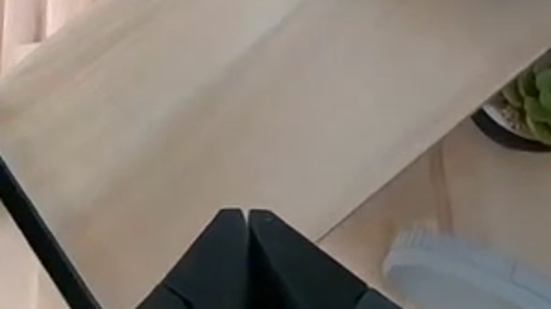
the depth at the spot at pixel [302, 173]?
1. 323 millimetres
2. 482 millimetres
1
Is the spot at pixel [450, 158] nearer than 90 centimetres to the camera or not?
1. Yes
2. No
1
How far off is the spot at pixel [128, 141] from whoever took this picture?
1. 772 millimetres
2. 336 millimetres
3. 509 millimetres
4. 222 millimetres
2
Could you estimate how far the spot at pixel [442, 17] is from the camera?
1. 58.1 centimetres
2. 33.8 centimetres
2
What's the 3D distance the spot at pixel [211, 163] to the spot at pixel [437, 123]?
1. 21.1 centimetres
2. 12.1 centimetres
2
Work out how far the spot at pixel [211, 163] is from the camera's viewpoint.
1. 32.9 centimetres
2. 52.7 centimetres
1
